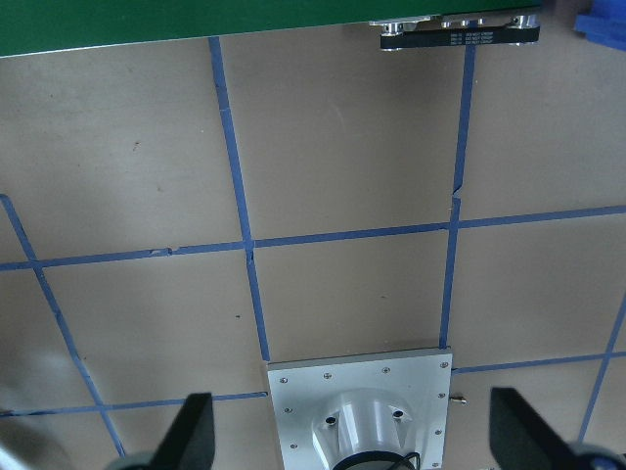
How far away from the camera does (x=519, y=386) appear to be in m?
0.666

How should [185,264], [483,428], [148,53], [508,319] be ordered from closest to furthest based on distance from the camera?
1. [148,53]
2. [185,264]
3. [508,319]
4. [483,428]

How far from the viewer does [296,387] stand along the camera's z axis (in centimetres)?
62.6

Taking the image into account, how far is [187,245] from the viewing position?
0.517 m

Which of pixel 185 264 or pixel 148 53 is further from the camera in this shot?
pixel 185 264

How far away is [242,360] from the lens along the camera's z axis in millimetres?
613

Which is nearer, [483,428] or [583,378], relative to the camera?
[583,378]

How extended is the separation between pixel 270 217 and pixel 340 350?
8.65 inches

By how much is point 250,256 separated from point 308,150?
14.4 centimetres

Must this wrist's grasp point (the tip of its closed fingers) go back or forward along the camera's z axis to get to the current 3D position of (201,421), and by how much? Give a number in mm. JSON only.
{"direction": "back", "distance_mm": 29}

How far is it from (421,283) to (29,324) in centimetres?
48.8

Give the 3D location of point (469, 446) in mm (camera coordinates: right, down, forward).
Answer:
(248, 340, 732)

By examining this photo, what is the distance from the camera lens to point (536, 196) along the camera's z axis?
0.508m

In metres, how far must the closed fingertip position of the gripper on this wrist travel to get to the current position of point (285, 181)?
0.346

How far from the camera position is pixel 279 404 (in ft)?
2.106

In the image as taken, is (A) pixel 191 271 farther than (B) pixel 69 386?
No

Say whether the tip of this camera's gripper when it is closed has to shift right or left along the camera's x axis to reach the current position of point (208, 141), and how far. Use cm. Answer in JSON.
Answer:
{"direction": "left", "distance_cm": 11.9}

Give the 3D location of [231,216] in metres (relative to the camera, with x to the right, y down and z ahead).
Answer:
(-0.092, -0.020, 0.502)

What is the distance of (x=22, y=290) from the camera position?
1.765 feet

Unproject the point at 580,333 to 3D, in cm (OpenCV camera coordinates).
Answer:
(36.1, 13.4, 61.7)

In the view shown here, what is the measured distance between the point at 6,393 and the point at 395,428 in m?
0.536

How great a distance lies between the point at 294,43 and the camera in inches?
16.38

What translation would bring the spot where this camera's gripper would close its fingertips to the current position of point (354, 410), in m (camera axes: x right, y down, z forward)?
(0.043, 0.183, 0.465)

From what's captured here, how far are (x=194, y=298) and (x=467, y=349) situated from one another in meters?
0.369

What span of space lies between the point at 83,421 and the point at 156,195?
395 millimetres

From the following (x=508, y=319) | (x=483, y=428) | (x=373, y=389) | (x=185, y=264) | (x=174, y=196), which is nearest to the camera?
(x=174, y=196)

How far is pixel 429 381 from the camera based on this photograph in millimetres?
635
